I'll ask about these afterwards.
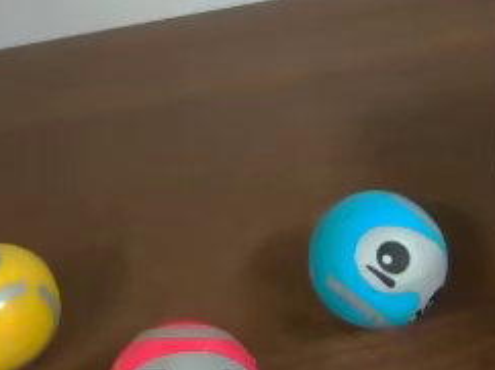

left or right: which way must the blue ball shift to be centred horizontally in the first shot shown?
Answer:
left
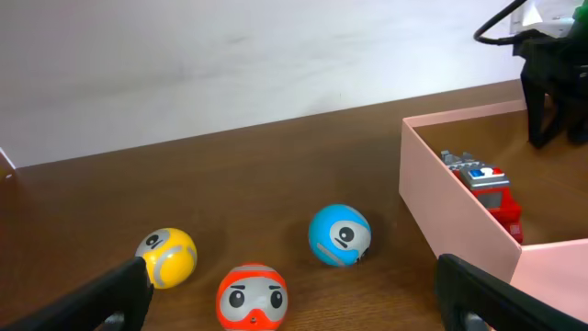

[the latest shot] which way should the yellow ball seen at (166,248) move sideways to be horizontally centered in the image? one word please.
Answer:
right
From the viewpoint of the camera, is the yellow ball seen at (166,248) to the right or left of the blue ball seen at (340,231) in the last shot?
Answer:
left
